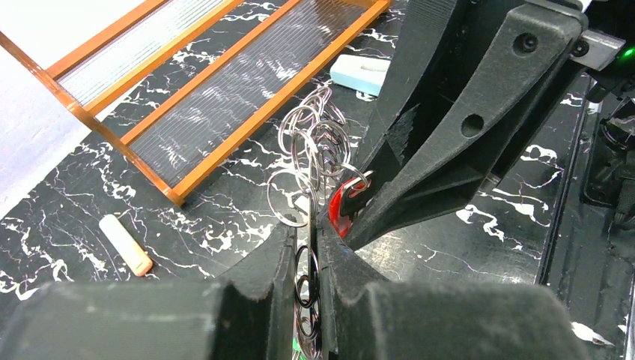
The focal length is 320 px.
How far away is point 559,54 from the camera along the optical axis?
4.29 inches

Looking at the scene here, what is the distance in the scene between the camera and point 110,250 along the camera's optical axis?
0.431m

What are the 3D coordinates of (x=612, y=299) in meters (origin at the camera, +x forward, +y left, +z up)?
(0.285, -0.268, -0.103)

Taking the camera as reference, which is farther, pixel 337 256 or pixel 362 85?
pixel 362 85

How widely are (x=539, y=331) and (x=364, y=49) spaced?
56.4cm

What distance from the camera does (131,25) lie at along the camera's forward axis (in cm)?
43.4

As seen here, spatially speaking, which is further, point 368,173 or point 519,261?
point 519,261

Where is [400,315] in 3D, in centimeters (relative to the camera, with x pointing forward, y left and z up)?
(3.1, -0.9, -1.3)

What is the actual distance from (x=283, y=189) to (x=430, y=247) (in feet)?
0.628

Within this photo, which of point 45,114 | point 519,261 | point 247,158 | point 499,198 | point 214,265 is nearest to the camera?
point 519,261

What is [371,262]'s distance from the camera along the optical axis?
34.8cm

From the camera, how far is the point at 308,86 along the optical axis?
519 millimetres

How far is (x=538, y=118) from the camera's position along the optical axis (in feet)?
0.481

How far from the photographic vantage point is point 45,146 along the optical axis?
1.819ft

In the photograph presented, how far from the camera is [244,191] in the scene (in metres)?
0.435

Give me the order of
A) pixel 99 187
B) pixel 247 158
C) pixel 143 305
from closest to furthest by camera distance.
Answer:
pixel 143 305
pixel 247 158
pixel 99 187

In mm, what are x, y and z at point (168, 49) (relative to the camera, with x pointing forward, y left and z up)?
(364, 162, 152)

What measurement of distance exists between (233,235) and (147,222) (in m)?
0.135

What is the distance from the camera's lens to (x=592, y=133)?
0.371 meters

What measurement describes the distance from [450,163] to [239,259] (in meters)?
0.289

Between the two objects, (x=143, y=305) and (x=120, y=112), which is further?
(x=120, y=112)

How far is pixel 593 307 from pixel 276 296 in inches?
13.64

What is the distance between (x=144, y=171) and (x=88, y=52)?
16.5cm
